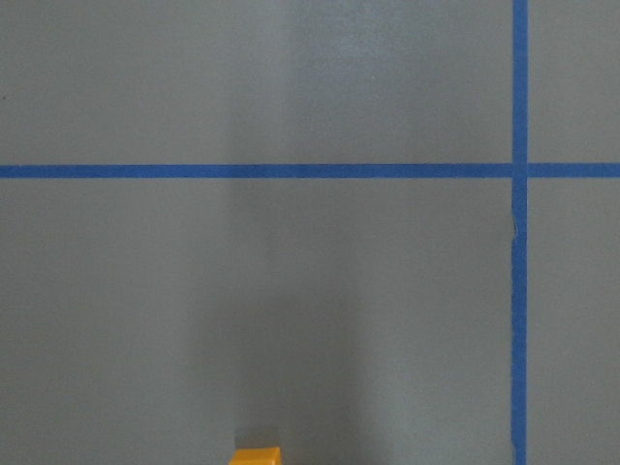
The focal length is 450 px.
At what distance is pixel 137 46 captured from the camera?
0.332 meters

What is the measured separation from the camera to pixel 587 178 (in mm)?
300

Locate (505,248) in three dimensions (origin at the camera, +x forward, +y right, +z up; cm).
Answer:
(30.4, 13.1, -1.2)

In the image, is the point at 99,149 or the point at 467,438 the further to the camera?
the point at 99,149

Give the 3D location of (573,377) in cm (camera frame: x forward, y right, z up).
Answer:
(29.7, 17.5, -9.7)

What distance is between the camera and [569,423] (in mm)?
297

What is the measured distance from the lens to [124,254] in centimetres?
32.8

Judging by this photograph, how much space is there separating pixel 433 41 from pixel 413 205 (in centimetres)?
11.6

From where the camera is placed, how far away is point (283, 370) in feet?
1.034

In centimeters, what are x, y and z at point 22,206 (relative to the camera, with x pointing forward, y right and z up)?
(33.6, -21.7, 1.8)

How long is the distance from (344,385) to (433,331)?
0.235ft

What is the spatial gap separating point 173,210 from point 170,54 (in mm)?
115

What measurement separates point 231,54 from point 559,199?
9.85 inches

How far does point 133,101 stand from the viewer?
1.085ft

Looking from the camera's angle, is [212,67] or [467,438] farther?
[212,67]

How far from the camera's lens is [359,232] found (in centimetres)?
31.3

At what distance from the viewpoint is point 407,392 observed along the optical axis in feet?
1.007

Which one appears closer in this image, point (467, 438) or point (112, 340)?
point (467, 438)

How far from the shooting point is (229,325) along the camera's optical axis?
1.049 feet

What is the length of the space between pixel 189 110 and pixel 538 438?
0.331m

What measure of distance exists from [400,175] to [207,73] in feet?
0.518
